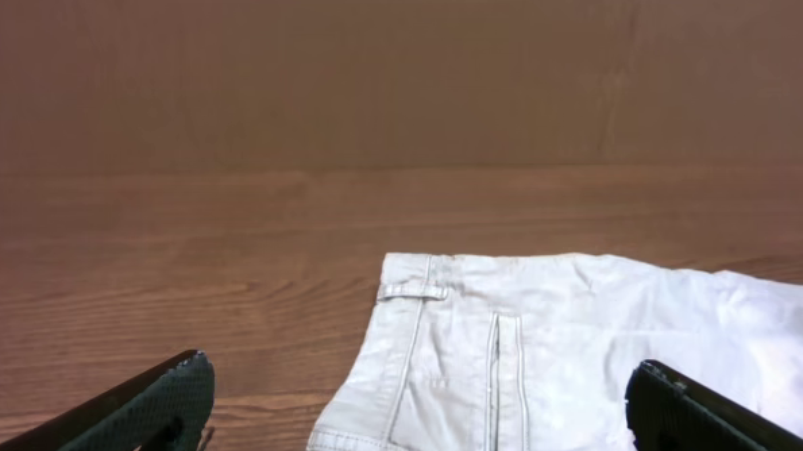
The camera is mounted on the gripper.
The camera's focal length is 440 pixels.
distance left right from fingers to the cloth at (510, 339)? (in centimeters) 6.5 right
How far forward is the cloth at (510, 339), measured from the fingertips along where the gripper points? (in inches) 7.4
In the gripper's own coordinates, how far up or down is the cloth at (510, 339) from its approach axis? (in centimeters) 15.4 down
